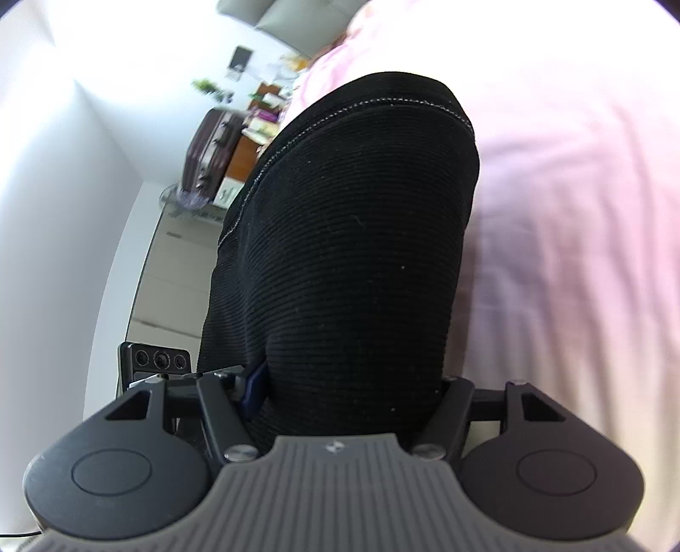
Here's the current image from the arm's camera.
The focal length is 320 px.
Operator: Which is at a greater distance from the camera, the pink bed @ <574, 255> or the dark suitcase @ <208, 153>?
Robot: The dark suitcase, by depth.
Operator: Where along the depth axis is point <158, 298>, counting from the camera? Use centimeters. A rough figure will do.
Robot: It's roughly 256 cm from the lens.
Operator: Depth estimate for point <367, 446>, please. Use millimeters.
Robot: 58 mm.
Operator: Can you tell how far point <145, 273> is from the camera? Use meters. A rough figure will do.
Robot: I'd estimate 2.52 m.
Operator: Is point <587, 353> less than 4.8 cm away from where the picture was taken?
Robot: No.
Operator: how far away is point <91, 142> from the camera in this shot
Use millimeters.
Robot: Estimated at 1607 mm.
